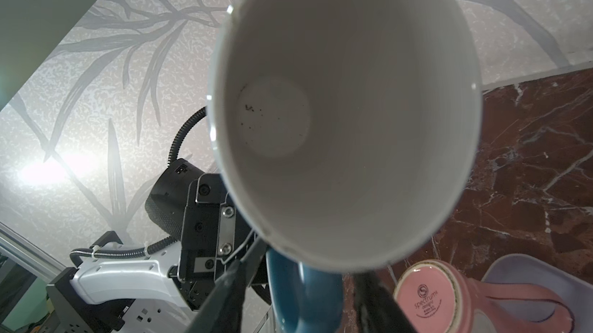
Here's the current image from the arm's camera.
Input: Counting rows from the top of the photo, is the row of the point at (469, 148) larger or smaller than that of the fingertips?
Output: Smaller.
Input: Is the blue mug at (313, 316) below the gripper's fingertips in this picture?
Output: Yep.
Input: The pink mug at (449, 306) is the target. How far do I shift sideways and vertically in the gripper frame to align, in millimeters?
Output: Right 139 millimeters and down 139 millimeters.
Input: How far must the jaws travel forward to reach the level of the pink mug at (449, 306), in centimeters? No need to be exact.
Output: 6 centimeters.
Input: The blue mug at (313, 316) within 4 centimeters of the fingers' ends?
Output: Yep.
